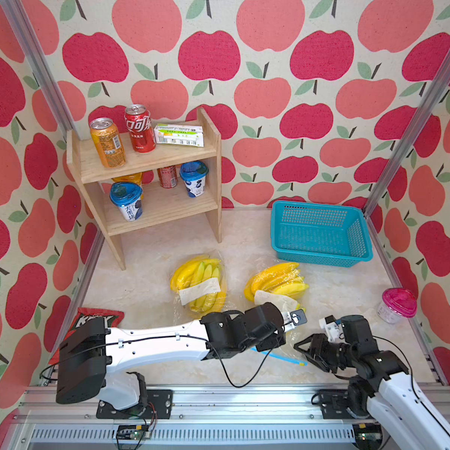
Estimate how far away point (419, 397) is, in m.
0.532
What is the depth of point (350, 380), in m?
0.701
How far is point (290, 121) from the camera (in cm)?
97.2
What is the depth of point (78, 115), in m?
0.940
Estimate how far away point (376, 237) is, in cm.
119.3
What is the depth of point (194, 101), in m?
0.915
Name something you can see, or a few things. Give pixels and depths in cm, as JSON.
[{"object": "small red can", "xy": [168, 175], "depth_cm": 95.1}, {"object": "red cola can", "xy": [138, 119], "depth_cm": 70.3}, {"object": "orange drink can", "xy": [106, 137], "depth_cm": 65.9}, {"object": "wooden two-tier shelf", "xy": [138, 172], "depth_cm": 74.8}, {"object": "yellow container on shelf", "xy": [136, 178], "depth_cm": 89.2}, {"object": "white green box", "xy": [189, 135], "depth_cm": 77.7}]
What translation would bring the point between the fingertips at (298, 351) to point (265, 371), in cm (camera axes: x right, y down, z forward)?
-9.8, 5.9, -0.6
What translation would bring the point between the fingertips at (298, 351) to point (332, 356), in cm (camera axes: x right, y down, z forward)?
6.2, -3.0, -10.2
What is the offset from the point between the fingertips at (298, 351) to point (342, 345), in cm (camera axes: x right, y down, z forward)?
9.0, -5.7, -9.8
